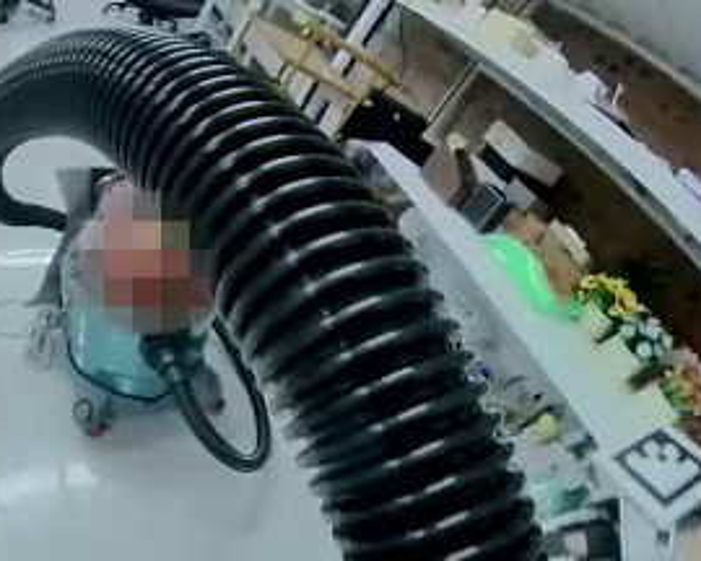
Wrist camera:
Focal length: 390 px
Determine whether the vacuum cleaner at (118, 357) is positioned at a distance of less than 0.4 m from the camera. Yes or no?
Answer:
No.
Would you say pixel (639, 102) or pixel (525, 128) is farther from the camera?
Answer:
pixel (525, 128)
Which is the more faraway one, pixel (601, 229) or pixel (691, 61)?
Answer:
pixel (601, 229)
